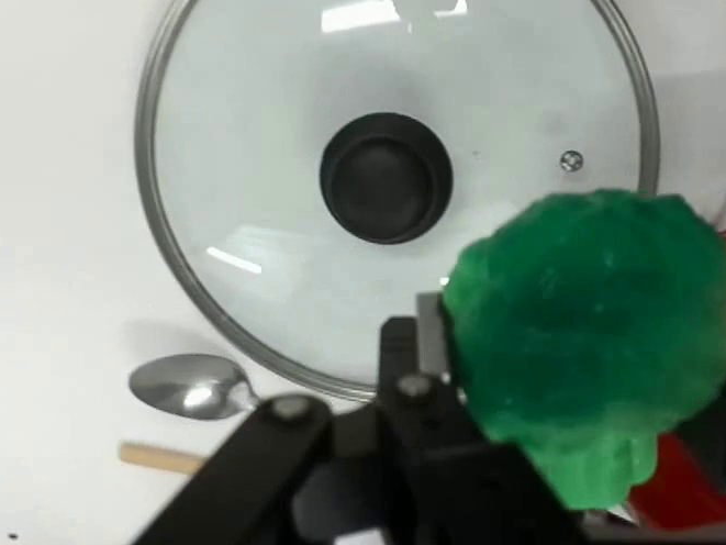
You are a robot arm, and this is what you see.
Answer this for the image: the spot at [560, 319] closer to the camera than the spot at [283, 280]? Write 1 for yes and 0 for no.
=> 1
The spot at [304, 470] — depth?
=> roughly 10.8 cm
Order the spot at [34, 219] and the spot at [350, 491] by distance to the camera: which is closest?
=> the spot at [350, 491]
Is the spot at [436, 462] more remote from the camera than the spot at [723, 447]? Write 1 for yes and 0 for no.
=> 0
How far is the spot at [304, 470] away from the spot at [34, 219]?
=> roughly 37.1 cm
